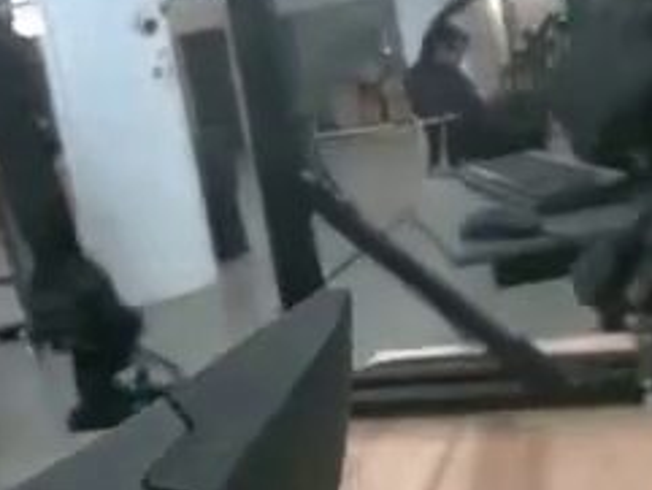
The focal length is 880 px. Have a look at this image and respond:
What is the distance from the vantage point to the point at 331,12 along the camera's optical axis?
4.465 meters

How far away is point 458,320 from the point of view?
2.633 ft

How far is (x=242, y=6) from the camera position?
0.782 metres

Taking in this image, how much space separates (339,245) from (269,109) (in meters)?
0.166

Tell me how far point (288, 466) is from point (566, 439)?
0.687 m

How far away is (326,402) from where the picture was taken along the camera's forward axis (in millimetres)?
91

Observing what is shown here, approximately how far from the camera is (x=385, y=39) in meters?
4.466

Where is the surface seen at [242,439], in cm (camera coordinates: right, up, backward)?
(-0.6, -1.5, -7.0)

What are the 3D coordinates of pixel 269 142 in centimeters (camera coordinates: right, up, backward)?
(-4.9, 9.4, -80.0)

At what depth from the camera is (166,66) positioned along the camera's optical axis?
412.2 centimetres

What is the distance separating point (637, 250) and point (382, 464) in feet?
1.468

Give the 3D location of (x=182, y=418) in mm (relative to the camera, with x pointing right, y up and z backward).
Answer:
(-11, -14, -74)

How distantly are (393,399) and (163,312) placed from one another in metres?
3.581

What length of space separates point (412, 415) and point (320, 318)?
75.5 centimetres

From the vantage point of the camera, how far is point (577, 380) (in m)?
0.784

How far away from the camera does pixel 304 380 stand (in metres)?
0.082

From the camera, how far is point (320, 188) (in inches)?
31.80
